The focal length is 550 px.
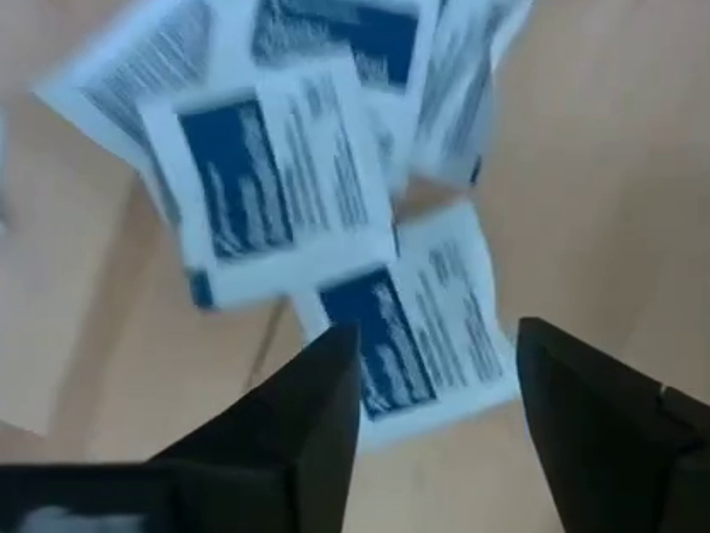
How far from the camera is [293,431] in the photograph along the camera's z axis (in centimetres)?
6.5

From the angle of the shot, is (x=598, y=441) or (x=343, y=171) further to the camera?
(x=343, y=171)

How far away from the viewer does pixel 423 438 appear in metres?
0.146

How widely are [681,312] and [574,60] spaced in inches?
2.76

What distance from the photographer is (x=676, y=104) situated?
13.1 cm

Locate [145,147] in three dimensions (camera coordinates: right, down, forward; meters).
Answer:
(-0.049, -0.028, 0.134)

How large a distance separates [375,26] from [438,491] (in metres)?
0.119

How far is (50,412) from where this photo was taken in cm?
15.0

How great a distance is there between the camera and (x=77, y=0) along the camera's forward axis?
135 mm

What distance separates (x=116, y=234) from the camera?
5.63 inches

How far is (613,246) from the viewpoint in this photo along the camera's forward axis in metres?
0.137

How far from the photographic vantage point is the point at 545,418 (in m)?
0.090

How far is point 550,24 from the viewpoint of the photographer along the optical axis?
0.428 feet

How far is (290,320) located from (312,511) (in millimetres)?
77

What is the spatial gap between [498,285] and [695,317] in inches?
2.08

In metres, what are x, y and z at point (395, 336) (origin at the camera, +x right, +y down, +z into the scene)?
(0.010, 0.017, 0.140)

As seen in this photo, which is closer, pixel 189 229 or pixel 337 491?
pixel 337 491

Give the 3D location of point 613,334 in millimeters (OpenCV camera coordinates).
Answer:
(67, 18, 140)

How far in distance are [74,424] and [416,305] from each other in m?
0.094

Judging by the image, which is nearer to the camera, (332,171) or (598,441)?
(598,441)

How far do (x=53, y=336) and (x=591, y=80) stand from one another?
0.149 m
